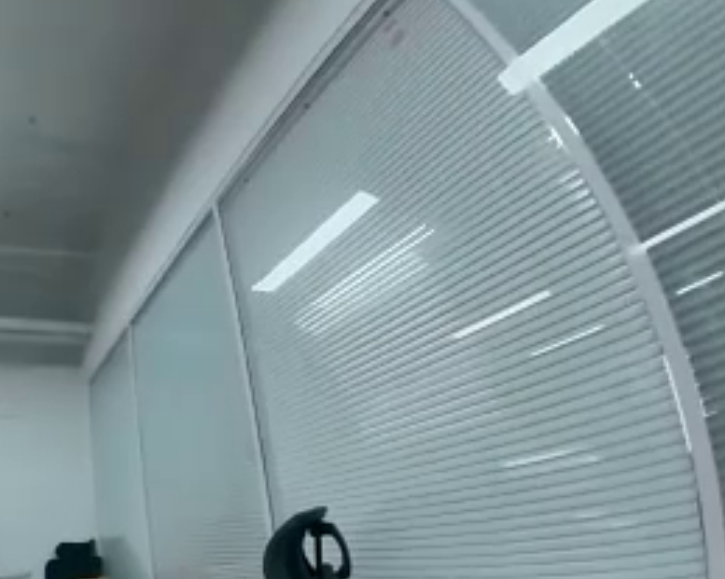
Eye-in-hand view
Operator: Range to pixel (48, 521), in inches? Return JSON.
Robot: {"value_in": 85.1}
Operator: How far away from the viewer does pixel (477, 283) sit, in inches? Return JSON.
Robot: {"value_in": 36.2}
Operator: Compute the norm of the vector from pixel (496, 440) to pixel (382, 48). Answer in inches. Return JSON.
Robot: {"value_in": 39.9}
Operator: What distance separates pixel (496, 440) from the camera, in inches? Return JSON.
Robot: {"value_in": 32.3}
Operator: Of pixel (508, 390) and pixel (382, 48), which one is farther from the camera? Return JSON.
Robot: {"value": "pixel (382, 48)"}
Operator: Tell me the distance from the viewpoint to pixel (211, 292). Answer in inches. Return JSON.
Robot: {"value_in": 63.4}
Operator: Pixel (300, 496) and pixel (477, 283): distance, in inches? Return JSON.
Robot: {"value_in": 28.2}
